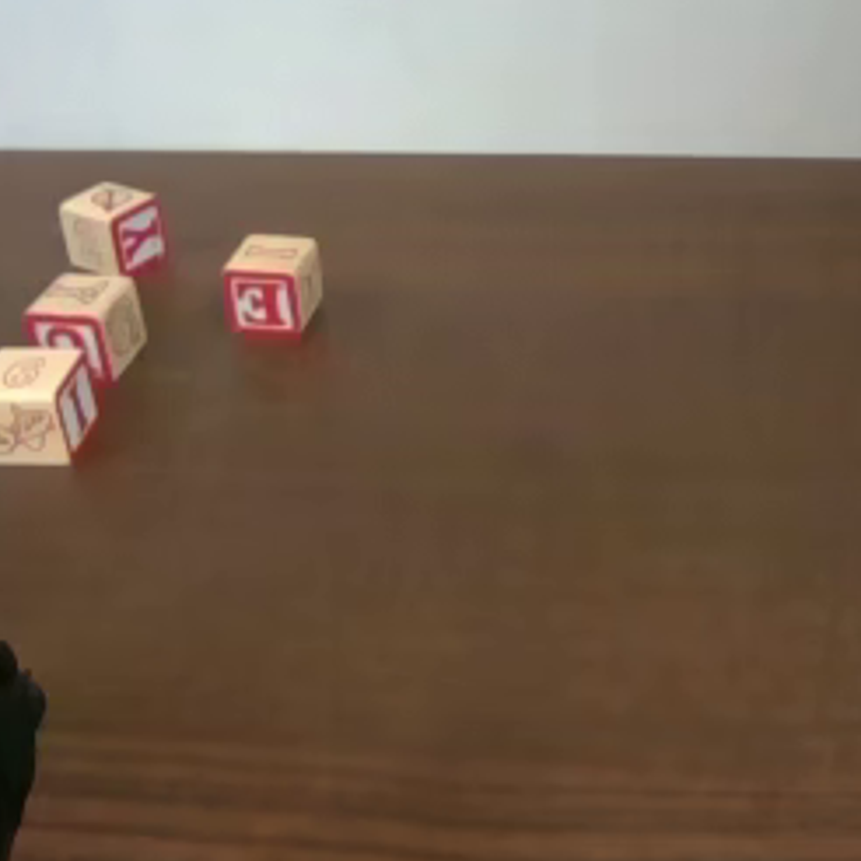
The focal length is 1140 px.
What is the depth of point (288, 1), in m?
0.59
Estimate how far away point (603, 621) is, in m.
0.33
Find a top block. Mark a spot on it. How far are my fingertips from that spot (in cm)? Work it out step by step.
Where the fingertips would meet: at (568, 703), depth ~ 9.5 cm
Top block: at (110, 218), depth ~ 48.8 cm
Forward = object depth - fingertip depth = 48.8 - 9.5 = 39.3 cm
Right of the fingertips ~ -19.8 cm
Down from the fingertips ~ -6.4 cm
Total distance = sqrt(forward**2 + right**2 + down**2) = sqrt(39.3**2 + (-19.8)**2 + (-6.4)**2) = 44.5 cm
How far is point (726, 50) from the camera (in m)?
0.60
